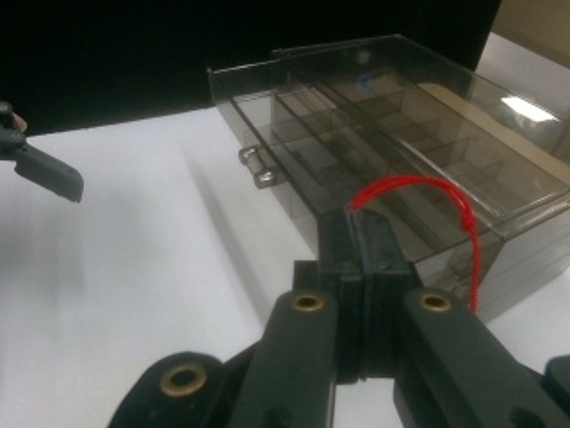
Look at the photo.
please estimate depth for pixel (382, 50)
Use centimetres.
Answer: 34.0 cm
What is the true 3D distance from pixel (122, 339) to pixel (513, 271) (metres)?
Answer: 0.234 m
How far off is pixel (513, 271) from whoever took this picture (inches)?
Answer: 8.0 in
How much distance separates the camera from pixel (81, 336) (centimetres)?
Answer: 24.8 cm
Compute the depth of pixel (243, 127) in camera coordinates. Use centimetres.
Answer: 25.3 cm
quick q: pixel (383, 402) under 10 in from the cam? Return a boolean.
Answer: True
